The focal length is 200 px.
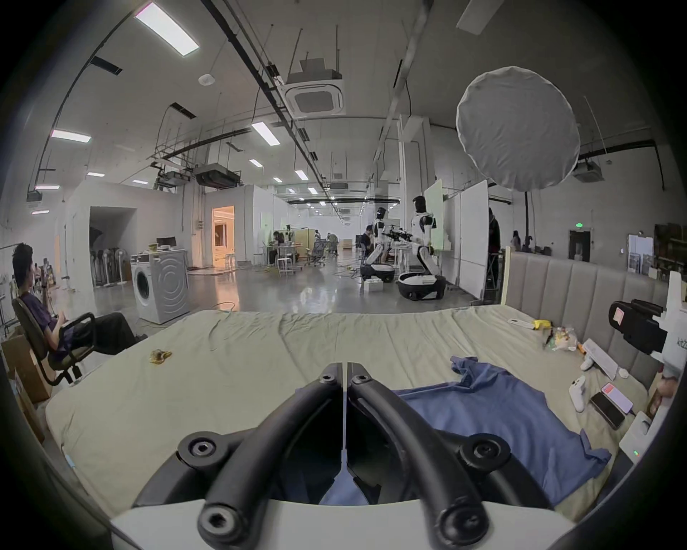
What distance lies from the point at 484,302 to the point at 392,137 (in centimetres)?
607.8

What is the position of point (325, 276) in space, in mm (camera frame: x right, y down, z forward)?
(-458, 6, 5028)

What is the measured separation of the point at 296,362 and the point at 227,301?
306.8 cm

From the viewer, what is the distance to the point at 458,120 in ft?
2.862

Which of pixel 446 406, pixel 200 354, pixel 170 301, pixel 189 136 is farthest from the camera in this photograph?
pixel 189 136

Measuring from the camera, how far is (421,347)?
0.696 metres

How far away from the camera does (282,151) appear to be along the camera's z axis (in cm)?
612.3

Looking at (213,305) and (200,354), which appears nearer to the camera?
(200,354)

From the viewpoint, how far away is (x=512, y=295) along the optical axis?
983 mm

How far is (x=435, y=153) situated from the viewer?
5635mm

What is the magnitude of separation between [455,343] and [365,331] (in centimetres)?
38.1

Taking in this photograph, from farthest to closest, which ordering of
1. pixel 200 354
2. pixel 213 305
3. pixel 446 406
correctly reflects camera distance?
1. pixel 213 305
2. pixel 200 354
3. pixel 446 406

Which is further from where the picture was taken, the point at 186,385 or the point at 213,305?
the point at 213,305

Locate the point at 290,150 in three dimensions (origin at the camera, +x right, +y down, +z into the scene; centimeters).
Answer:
(-187.0, -438.0, 610.3)

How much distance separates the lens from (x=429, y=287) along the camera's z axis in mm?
2758

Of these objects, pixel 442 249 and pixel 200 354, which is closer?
pixel 200 354

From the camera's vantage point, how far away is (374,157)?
6603 millimetres

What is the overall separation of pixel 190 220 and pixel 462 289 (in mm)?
8158

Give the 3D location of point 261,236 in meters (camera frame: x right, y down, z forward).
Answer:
(-2.923, -1.400, 6.764)

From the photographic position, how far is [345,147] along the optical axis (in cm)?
647.3

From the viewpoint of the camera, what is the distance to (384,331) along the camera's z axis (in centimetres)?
85.8

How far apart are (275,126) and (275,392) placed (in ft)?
17.035

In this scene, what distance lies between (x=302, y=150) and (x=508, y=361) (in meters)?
6.427
